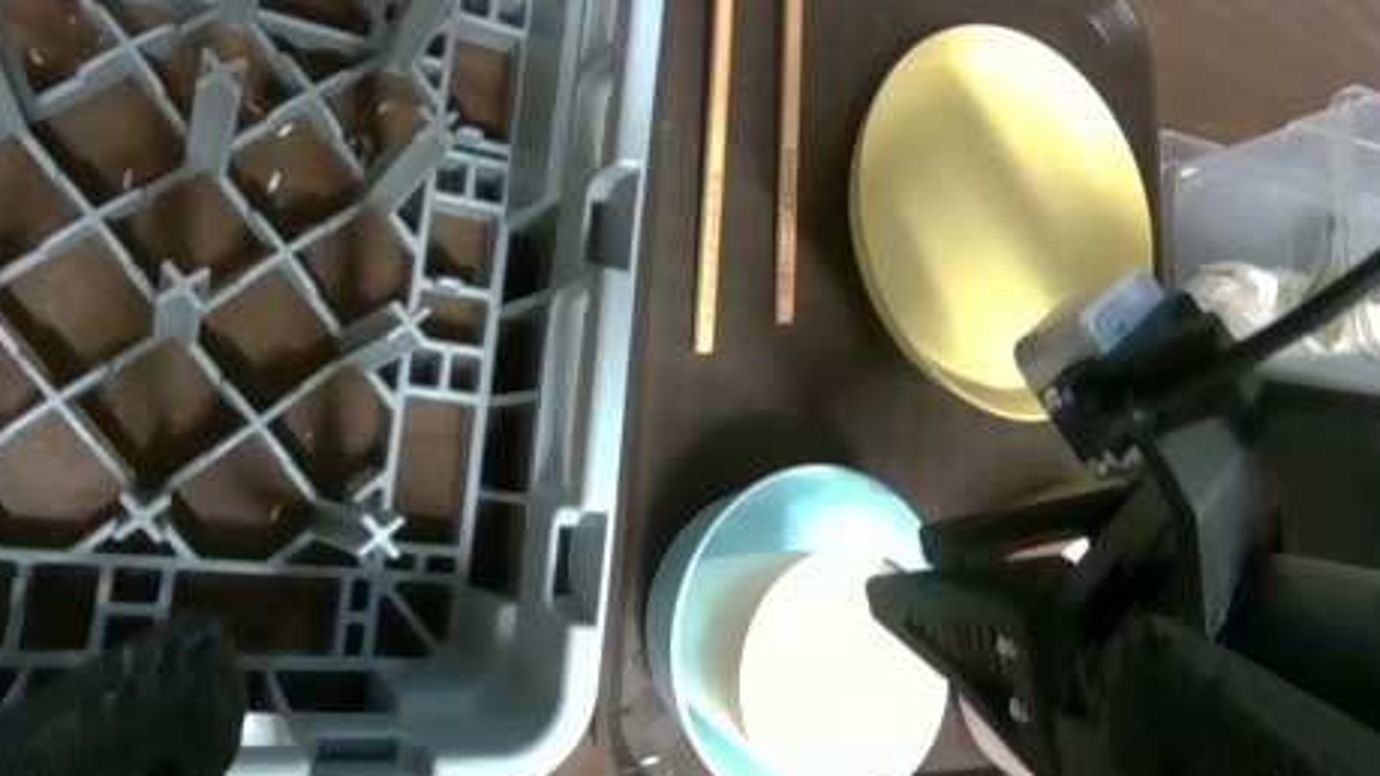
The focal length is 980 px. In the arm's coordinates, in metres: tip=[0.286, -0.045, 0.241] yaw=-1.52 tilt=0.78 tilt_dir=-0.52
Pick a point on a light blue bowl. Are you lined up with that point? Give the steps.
Light blue bowl: pixel (816, 506)
Where the gripper would land, going straight down: (294, 548)
Error right in the image ~ 0.170 m
Error up in the image ~ 0.014 m
Image right, in the arm's axes = (cos(yaw), sin(yaw)) = (cos(-1.52), sin(-1.52)) = (0.051, -0.999)
Image up, in the arm's axes = (-sin(yaw), cos(yaw)) = (0.999, 0.051)
Move = error right * image right + error up * image up = 0.170 * (0.051, -0.999) + 0.014 * (0.999, 0.051) = (0.023, -0.169) m
New position = tip + move = (0.286, -0.045) + (0.023, -0.169) = (0.309, -0.214) m
Length of the move = sqrt(0.023**2 + (-0.169)**2) = 0.171 m
Lined up (within 0.02 m)? 0.171 >= 0.02, so no
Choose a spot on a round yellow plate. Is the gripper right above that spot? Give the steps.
Round yellow plate: pixel (1002, 230)
Where the gripper would land, going straight down: (294, 548)
Error right in the image ~ 0.316 m
Error up in the image ~ 0.146 m
Image right, in the arm's axes = (cos(yaw), sin(yaw)) = (cos(-1.52), sin(-1.52)) = (0.051, -0.999)
Image up, in the arm's axes = (-sin(yaw), cos(yaw)) = (0.999, 0.051)
Move = error right * image right + error up * image up = 0.316 * (0.051, -0.999) + 0.146 * (0.999, 0.051) = (0.162, -0.308) m
New position = tip + move = (0.286, -0.045) + (0.162, -0.308) = (0.448, -0.353) m
Length of the move = sqrt(0.162**2 + (-0.308)**2) = 0.348 m
Lined up (within 0.02 m)? 0.348 >= 0.02, so no
